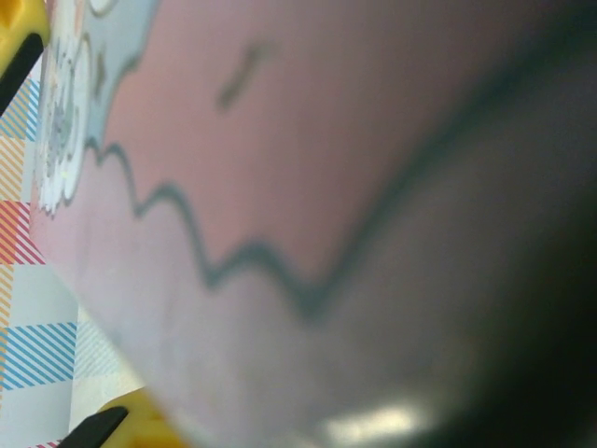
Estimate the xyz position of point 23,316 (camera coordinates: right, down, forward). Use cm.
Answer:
(-38.7, 13.1, 51.9)

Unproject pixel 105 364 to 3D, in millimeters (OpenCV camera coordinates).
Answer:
(-180, 133, 348)

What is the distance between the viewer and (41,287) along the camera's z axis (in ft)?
1.747

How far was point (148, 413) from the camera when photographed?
0.062 m

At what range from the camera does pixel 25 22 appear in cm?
10.7

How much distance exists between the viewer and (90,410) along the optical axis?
0.389 metres

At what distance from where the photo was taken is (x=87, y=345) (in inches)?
16.88

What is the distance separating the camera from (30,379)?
20.65 inches

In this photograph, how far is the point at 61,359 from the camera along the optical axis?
0.548 metres

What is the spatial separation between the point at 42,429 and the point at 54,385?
6.2cm

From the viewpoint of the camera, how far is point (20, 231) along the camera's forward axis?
0.516m

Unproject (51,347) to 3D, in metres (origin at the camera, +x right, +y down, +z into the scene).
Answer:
(-0.361, 0.182, 0.541)

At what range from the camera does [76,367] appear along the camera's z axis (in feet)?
1.566
